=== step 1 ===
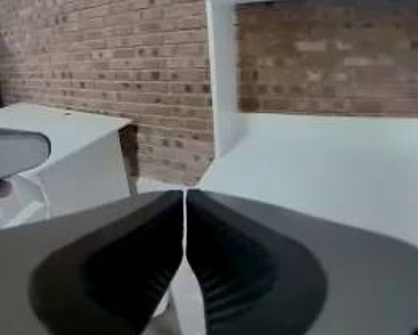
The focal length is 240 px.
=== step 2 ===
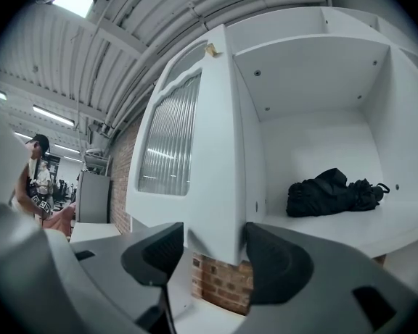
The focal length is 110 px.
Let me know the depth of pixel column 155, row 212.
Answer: 5.9 inches
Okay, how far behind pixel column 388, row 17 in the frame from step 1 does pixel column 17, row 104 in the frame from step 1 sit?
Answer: 36.5 inches
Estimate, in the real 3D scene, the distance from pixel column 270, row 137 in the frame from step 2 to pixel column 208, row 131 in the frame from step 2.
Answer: 10.9 inches
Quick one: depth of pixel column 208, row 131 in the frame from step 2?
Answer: 4.7 inches
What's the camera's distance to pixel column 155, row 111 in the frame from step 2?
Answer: 10.8 inches
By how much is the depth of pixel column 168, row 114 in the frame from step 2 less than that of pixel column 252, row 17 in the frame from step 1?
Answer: 22.6 inches
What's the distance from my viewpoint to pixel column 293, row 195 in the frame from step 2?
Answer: 7.9 inches
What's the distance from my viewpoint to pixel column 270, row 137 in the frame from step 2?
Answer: 12.2 inches
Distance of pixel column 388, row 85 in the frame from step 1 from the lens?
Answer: 30.9 inches
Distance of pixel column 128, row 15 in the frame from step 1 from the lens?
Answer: 37.4 inches
